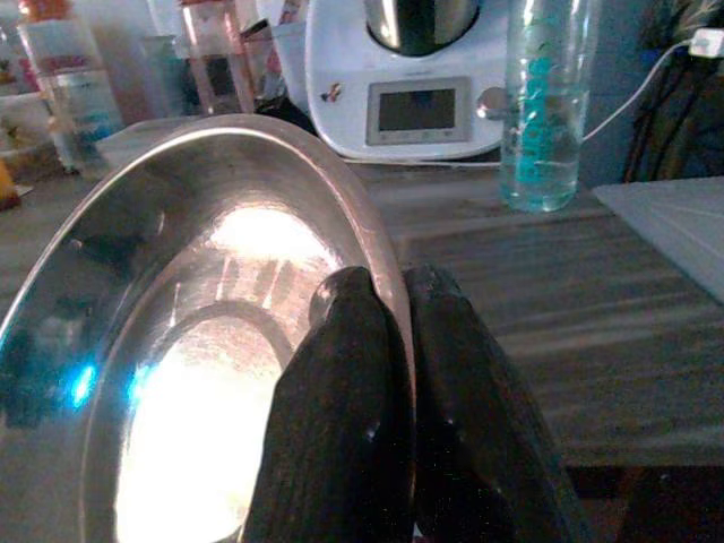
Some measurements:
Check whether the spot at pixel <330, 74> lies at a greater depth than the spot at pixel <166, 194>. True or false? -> True
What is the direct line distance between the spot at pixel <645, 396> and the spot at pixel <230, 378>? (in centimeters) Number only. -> 18.5
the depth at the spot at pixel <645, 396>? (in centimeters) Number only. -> 21.0
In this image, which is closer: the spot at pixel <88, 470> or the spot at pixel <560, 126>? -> spot at pixel <88, 470>
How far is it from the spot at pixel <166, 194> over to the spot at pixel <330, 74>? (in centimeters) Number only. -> 42.8
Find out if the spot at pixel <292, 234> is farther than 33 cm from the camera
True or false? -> False
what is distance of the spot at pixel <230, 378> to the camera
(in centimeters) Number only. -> 14.5
